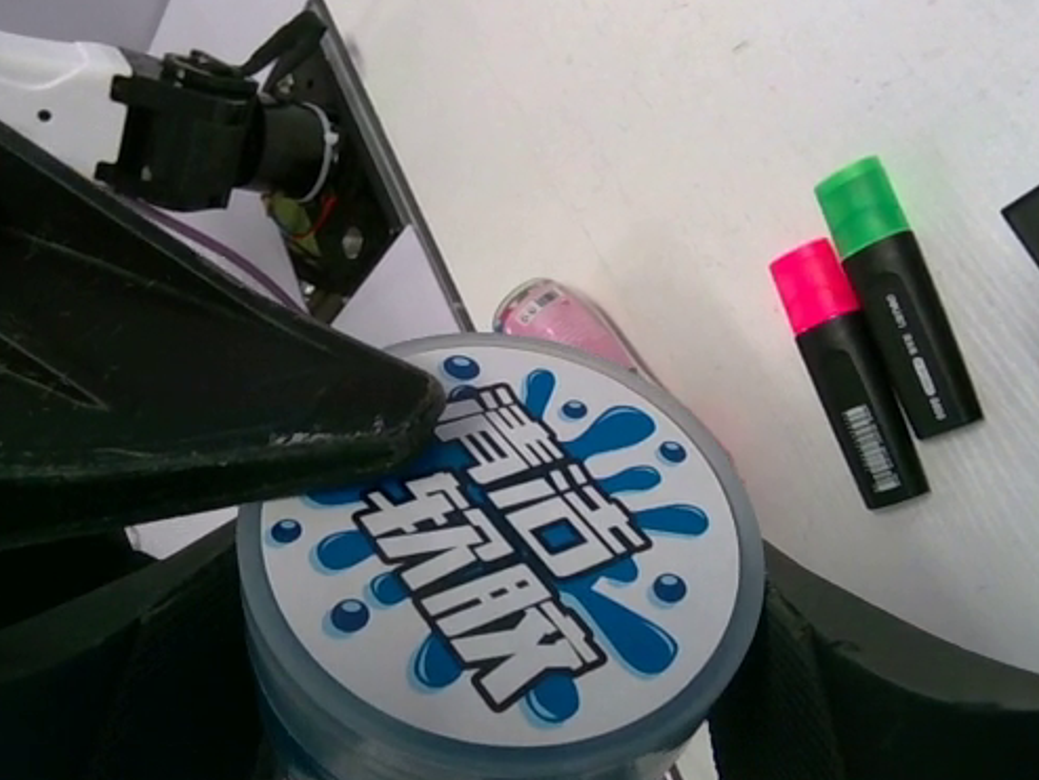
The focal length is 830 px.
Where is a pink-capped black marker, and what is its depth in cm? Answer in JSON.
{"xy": [810, 280], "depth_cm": 31.8}
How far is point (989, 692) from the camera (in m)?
0.065
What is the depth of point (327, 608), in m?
0.088
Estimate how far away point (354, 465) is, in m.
0.095
